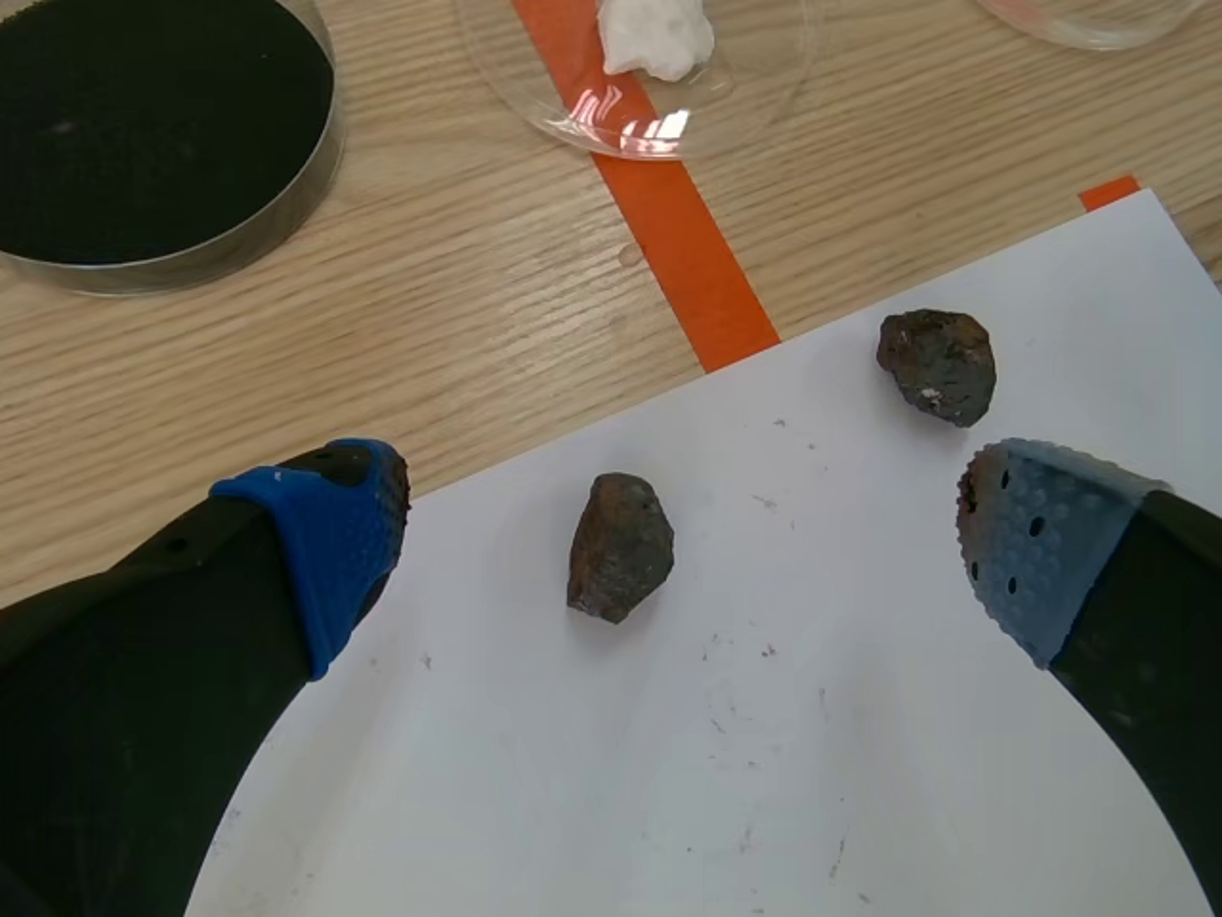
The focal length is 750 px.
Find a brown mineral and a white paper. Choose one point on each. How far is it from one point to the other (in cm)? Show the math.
Brown mineral: pixel (623, 547), depth ≈ 13.2 cm
White paper: pixel (766, 763), depth ≈ 14.7 cm
Gap across the image ≈ 5.2 cm
Depth gap = 14.7 − 13.2 = 1.5 cm
Distance = √(gap across the image² + depth gap²) = √(5.2² + 1.5²) = 5.4 cm
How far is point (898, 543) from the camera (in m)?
0.163
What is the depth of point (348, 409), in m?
0.155
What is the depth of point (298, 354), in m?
0.156
